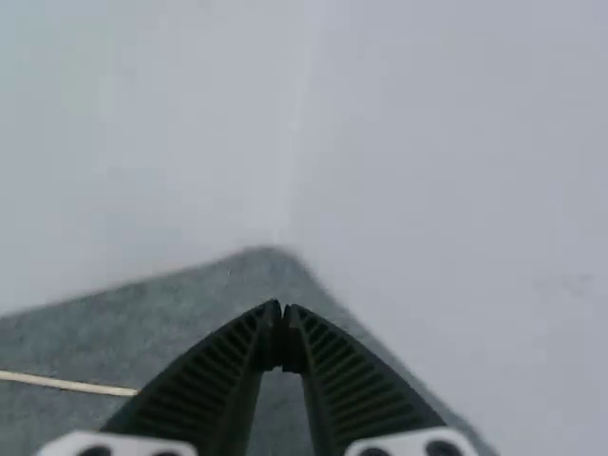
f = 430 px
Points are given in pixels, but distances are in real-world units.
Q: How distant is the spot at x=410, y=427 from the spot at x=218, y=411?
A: About 3.7 centimeters
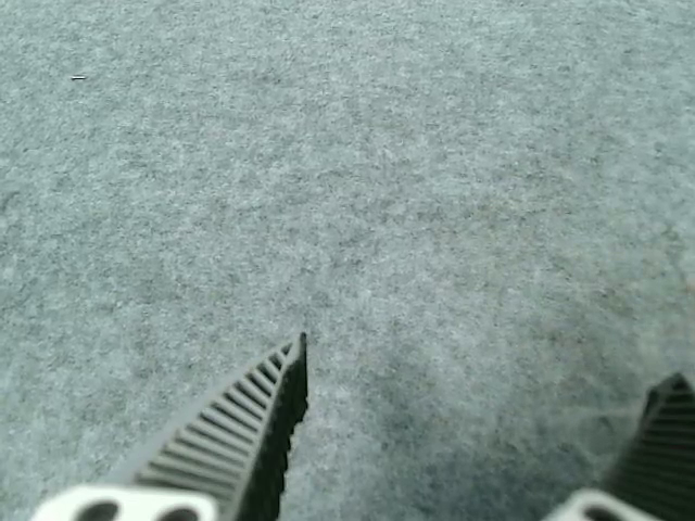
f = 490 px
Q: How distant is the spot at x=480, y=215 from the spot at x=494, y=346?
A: About 6.3 centimeters
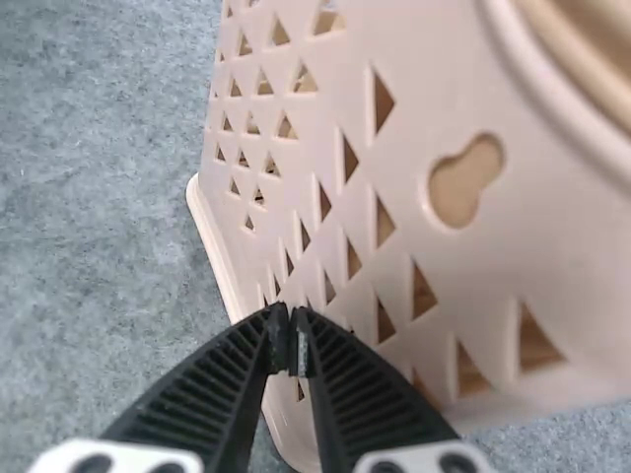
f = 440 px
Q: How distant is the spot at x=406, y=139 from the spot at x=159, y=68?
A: About 21.3 centimeters
